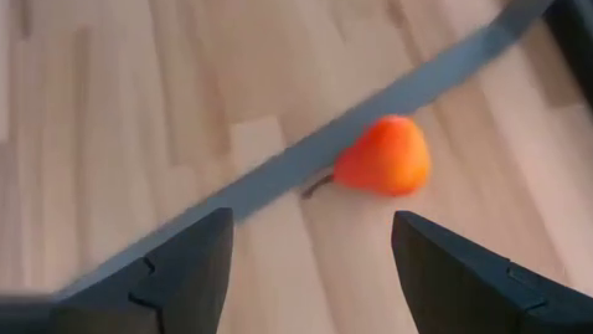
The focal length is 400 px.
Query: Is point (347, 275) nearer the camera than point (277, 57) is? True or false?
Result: True
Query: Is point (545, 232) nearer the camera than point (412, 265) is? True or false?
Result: False
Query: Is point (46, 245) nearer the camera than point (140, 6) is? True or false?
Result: True
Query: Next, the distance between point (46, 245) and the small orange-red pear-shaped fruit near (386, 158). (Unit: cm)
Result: Approximately 13.9 centimetres.
